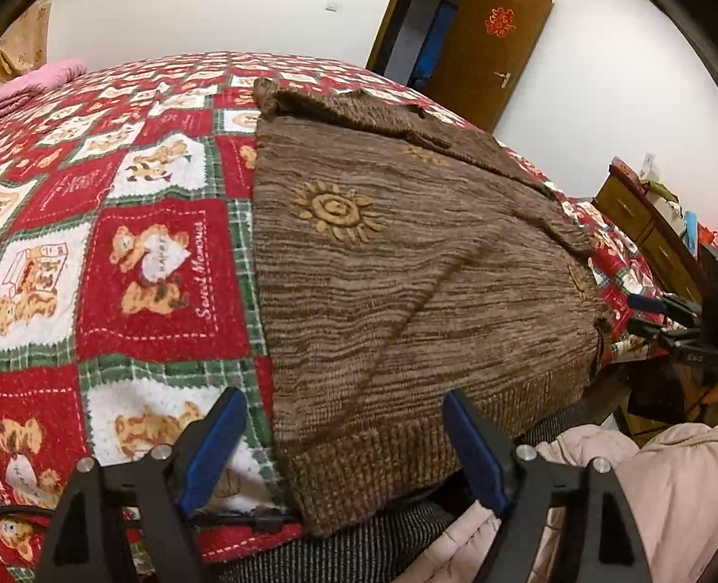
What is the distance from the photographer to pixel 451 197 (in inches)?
9.46

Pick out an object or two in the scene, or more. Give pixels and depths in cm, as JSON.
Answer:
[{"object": "bed", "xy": [110, 256], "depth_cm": 11.0}]

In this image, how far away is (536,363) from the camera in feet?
0.567

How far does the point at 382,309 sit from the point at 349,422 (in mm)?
57

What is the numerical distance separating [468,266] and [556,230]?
20.9 cm

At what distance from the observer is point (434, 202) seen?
22.3 cm

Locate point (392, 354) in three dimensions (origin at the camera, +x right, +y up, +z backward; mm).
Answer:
(16, -29, -137)

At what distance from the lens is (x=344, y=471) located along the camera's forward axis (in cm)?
10.6

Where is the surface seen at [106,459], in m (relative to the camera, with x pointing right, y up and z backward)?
(-0.095, -0.061, -0.068)

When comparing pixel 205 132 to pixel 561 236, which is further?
pixel 561 236

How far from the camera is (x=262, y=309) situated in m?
0.128

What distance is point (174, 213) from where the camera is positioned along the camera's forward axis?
13.8cm

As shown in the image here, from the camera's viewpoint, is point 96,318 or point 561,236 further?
point 561,236

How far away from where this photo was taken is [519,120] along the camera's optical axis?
166.0 centimetres

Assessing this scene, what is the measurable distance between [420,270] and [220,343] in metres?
0.113

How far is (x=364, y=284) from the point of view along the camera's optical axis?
0.496ft

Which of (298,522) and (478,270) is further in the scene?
(478,270)

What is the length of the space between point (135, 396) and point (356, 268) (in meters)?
0.121
